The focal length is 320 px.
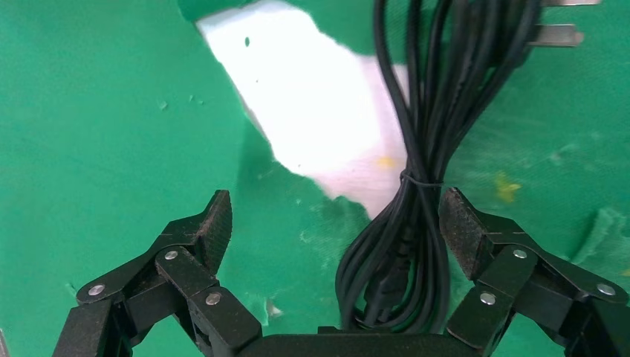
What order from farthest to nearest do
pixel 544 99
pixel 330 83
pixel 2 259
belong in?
pixel 2 259
pixel 330 83
pixel 544 99

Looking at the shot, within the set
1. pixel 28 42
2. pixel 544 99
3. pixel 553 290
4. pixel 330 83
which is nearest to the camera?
pixel 553 290

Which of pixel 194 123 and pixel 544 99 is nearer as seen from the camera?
pixel 544 99

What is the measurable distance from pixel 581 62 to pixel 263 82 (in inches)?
6.45

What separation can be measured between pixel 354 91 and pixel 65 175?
0.246 metres

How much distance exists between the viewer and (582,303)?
0.294 feet

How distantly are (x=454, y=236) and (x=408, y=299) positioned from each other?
6.7 centimetres

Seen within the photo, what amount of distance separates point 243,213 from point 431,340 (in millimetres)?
169

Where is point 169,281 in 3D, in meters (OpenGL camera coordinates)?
(-0.045, -0.031, -0.099)

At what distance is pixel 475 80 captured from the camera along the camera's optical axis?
150 millimetres

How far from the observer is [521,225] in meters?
0.165

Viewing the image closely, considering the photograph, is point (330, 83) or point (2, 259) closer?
point (330, 83)

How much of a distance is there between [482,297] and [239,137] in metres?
0.170

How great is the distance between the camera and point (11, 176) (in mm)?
283

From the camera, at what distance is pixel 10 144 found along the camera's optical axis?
0.276m

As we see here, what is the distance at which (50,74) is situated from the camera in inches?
9.78

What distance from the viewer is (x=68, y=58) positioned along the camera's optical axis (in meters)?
0.241

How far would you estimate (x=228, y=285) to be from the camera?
9.35 inches

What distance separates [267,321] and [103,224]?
155 mm

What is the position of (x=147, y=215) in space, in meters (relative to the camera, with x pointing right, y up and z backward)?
(-0.129, -0.025, -0.246)

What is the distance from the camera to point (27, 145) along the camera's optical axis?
0.886 feet

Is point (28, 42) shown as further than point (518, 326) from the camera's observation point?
Yes

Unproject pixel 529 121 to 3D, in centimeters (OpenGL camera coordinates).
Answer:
(10.5, 3.0, -15.7)
